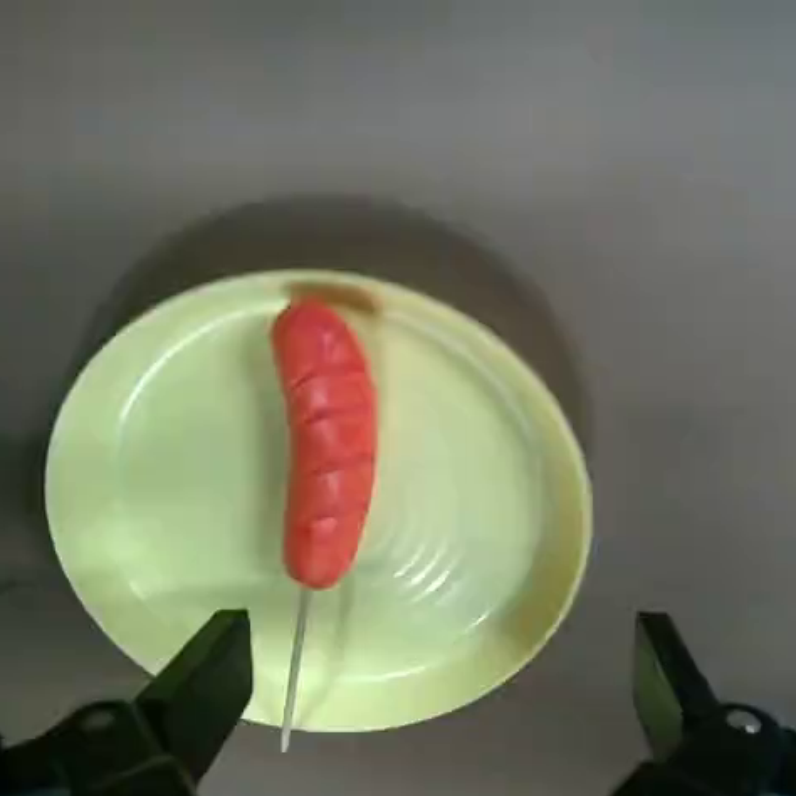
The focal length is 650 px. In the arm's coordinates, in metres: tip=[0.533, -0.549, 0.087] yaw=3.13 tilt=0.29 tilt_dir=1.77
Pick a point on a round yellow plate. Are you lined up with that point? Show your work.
Round yellow plate: at (445, 539)
Where the gripper would land: (447, 458)
Gap right in the picture ≈ -0.002 m
Gap up in the picture ≈ -0.033 m
Picture right, in the arm's axes = (cos(yaw), sin(yaw)) = (cos(3.13), sin(3.13)) = (-1.000, 0.012)
Picture up, in the arm's axes = (-sin(yaw), cos(yaw)) = (-0.012, -1.000)
Move = gap right · picture right + gap up · picture up = -0.002 · (-1.000, 0.012) + (-0.033) · (-0.012, -1.000) = (0.002, 0.033) m
Goal = tip + move = (0.533, -0.549) + (0.002, 0.033) = (0.535, -0.516) m
Length of the move = √(0.002² + 0.033²) = 0.033 m
Lined up (within 0.02 m)? 0.033 ≥ 0.02, so no
